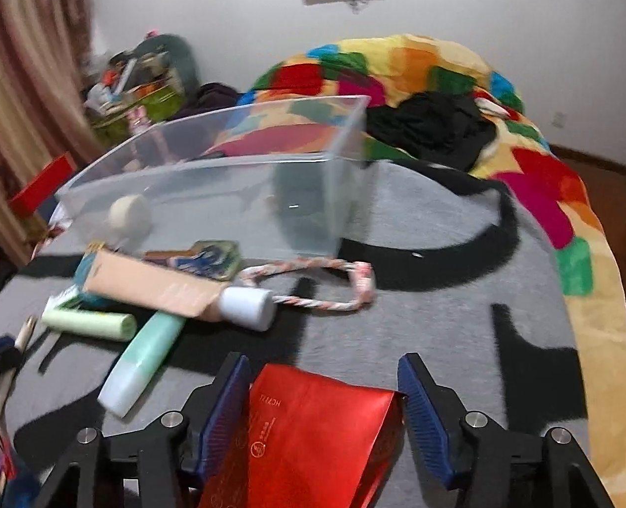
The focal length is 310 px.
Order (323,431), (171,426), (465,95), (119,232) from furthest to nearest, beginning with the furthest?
(465,95)
(119,232)
(323,431)
(171,426)

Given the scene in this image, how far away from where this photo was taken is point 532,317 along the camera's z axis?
5.28 inches

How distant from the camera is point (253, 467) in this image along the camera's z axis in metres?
0.081

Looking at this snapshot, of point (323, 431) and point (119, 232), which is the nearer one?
point (323, 431)

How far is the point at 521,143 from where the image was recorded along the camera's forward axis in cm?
50.6

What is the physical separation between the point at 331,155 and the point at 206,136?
230mm

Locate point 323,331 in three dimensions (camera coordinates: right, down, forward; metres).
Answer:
(0.005, 0.039, 0.150)

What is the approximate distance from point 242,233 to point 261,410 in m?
0.115

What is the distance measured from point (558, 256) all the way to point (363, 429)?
40.8 cm

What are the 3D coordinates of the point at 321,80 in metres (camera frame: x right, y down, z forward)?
(0.020, -0.470, 0.731)

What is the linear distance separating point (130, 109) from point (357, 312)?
1.856 meters

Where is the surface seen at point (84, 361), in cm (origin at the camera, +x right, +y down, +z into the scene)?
(-14.8, 6.4, 14.6)

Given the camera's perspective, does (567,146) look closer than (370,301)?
No

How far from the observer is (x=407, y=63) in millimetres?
692

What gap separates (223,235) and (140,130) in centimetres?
116.7

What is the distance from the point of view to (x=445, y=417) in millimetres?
69

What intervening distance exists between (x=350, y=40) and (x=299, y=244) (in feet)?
2.868

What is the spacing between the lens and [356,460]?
0.254 ft

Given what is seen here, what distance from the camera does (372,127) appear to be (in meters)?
0.572

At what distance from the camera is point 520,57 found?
43.62 inches

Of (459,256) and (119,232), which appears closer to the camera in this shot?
(459,256)

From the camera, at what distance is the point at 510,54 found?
1123mm

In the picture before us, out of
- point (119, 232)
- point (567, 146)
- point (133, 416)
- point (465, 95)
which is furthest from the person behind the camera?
point (567, 146)
